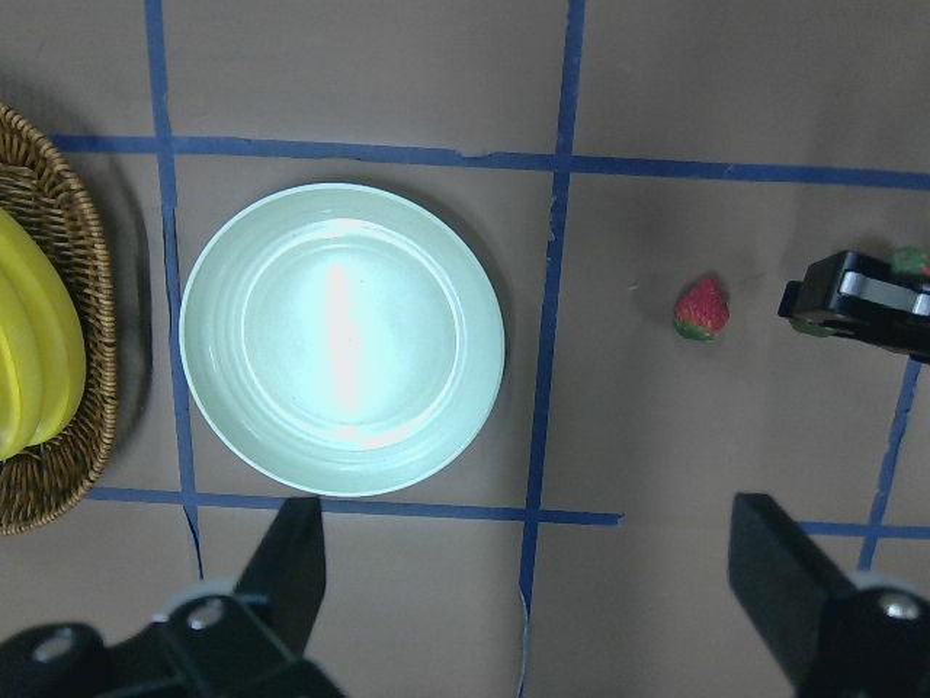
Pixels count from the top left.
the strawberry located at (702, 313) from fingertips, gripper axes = right: 4.6 inches / up: 0.3 inches / forward: 10.0 inches
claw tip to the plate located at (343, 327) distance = 11.3 inches
